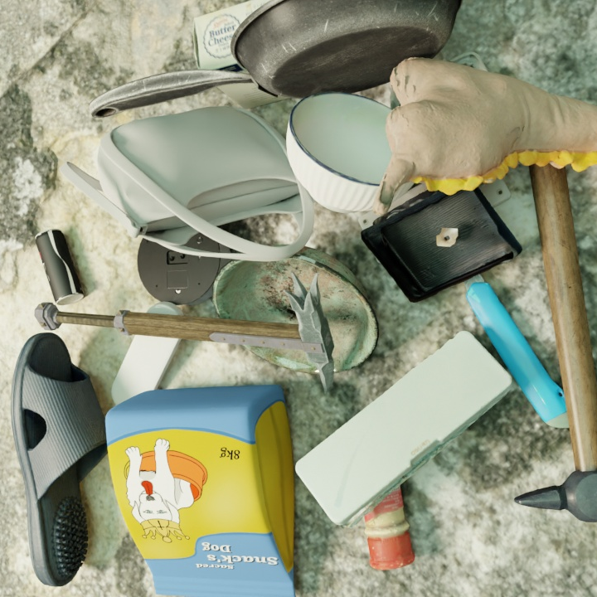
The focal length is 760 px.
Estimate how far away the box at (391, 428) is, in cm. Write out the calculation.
Edges: (316, 500), (494, 357)
True size across the line of sight ≈ 20.0 cm
Apparent size = √((494 − 316)² + (500 − 357)²) = 228 px
Distance from the camera = focal length × true size ÷ apparent size = 760 × 20.0 ÷ 228 = 66.7 cm
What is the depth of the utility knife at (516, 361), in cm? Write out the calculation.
Edges: (467, 280), (567, 427)
True size across the line of sight ≈ 15.9 cm
Apparent size = √((567 − 467)² + (427 − 280)²) = 178 px
Distance from the camera = focal length × true size ÷ apparent size = 760 × 15.9 ÷ 178 = 67.9 cm
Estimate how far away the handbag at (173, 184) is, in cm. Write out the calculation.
Edges: (63, 174), (308, 193)
True size across the line of sight ≈ 21.8 cm
Apparent size = √((308 − 63)² + (193 − 174)²) = 246 px
Distance from the camera = focal length × true size ÷ apparent size = 760 × 21.8 ÷ 246 = 67.3 cm
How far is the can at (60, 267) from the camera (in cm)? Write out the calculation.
Edges: (47, 229), (72, 303)
True size across the line of sight ≈ 8.6 cm
Apparent size = √((72 − 47)² + (303 − 229)²) = 78 px
Distance from the camera = focal length × true size ÷ apparent size = 760 × 8.6 ÷ 78 = 83.8 cm
